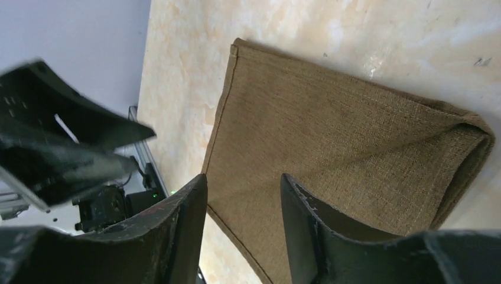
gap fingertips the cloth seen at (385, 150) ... 3.8 in
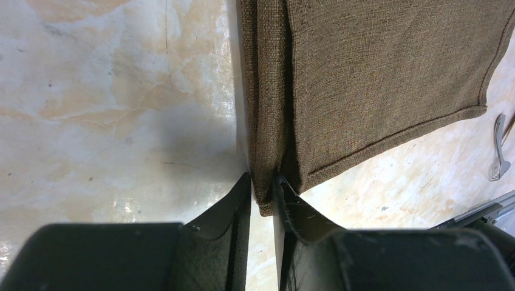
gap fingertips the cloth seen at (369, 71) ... 3.5 in
